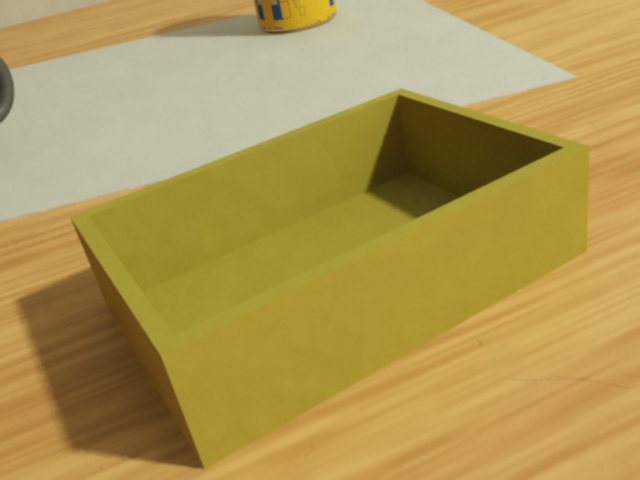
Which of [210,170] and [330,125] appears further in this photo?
[330,125]

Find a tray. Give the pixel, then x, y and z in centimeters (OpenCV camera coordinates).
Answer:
(312, 220), at (-0.3, -0.9, 29.6)

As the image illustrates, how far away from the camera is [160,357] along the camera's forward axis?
0.561ft

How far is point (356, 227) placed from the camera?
28.4cm

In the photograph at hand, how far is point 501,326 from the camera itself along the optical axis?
8.61 inches

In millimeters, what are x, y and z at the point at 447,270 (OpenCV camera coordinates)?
(40, 10, 211)

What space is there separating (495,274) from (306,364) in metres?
0.073

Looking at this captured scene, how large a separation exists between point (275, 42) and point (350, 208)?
33.3 centimetres

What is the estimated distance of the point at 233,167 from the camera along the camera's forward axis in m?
0.271

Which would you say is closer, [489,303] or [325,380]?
[325,380]

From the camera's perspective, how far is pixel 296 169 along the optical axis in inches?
11.28

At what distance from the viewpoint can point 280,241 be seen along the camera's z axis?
0.936 feet

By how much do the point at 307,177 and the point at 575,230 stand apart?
0.112 m

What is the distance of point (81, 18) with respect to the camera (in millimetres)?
882

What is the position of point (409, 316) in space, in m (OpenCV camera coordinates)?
(0.028, 0.024, 0.210)

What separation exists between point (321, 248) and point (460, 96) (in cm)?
17.3

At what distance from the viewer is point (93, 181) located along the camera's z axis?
38.7 cm

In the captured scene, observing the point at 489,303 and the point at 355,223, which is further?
the point at 355,223
